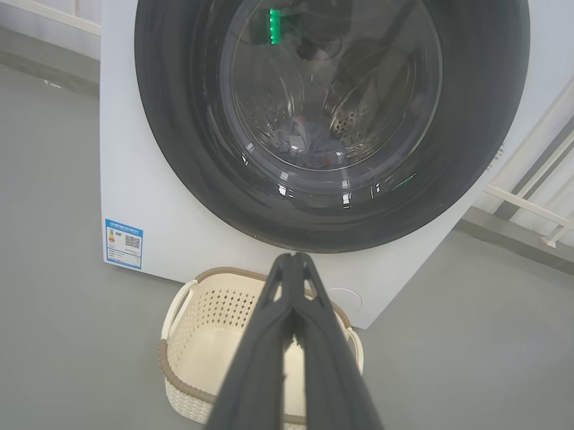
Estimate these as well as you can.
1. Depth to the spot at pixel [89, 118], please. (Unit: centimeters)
Roughly 105.6 cm
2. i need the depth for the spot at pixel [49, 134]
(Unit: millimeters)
Roughly 907 mm
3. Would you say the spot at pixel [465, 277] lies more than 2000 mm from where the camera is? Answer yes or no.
No
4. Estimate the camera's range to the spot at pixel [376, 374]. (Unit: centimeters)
Roughly 60.2 cm
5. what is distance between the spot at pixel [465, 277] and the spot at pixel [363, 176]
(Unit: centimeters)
Roughly 88.2 cm
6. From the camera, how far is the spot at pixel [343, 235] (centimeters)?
Roughly 47.1 cm
